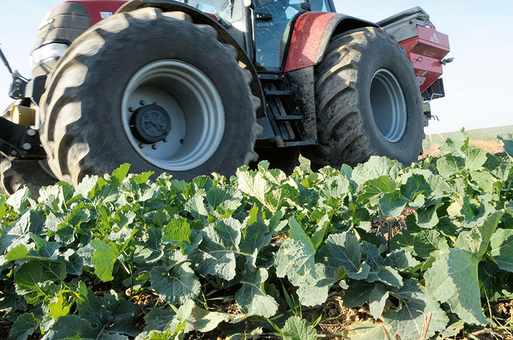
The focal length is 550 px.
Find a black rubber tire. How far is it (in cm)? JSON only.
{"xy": [106, 80], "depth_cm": 355.1}
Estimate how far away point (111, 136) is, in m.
3.535
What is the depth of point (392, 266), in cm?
214.9
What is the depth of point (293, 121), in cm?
502.1
